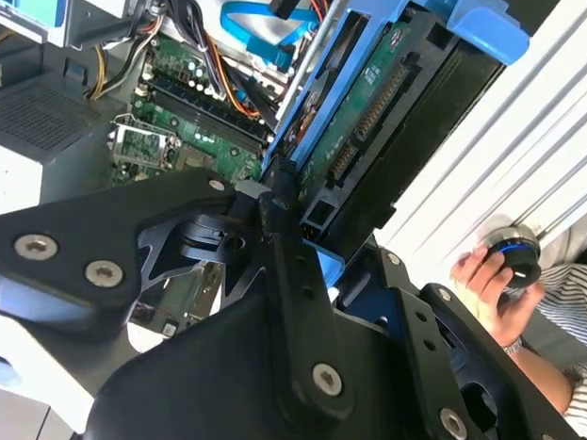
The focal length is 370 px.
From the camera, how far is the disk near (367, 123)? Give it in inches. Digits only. 4.4
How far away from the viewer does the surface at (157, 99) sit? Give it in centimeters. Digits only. 40.0
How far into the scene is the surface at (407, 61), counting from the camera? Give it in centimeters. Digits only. 10.0
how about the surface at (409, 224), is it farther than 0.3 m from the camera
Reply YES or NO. YES
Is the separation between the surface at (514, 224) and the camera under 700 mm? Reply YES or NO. YES
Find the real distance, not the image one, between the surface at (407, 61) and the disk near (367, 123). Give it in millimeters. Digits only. 20
